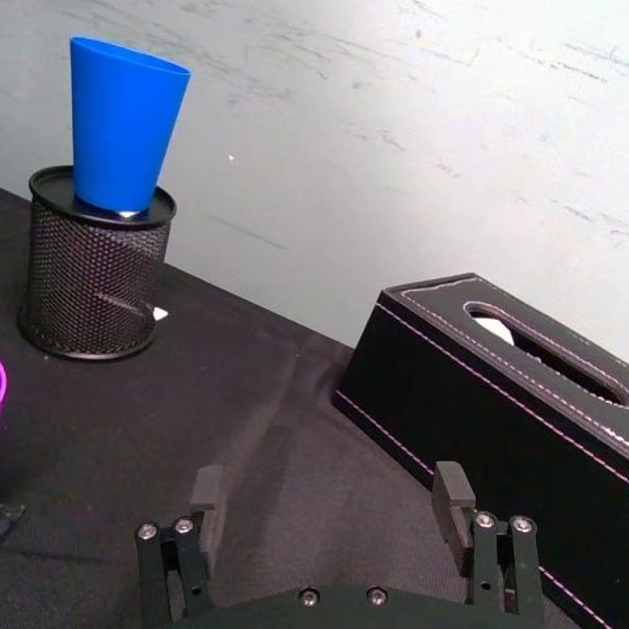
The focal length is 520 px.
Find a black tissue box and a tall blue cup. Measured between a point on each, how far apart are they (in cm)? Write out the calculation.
Black tissue box: at (564, 438), depth ~ 25.3 cm
Tall blue cup: at (127, 92), depth ~ 25.7 cm
Difference across the image ~ 27.7 cm
Depth difference = 25.7 - 25.3 = 0.4 cm
Straight-line distance = sqrt(difference across the image**2 + depth difference**2) = sqrt(27.7**2 + 0.4**2) = 27.7 cm
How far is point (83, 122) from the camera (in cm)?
27.0
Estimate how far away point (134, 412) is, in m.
0.297
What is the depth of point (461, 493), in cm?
14.8
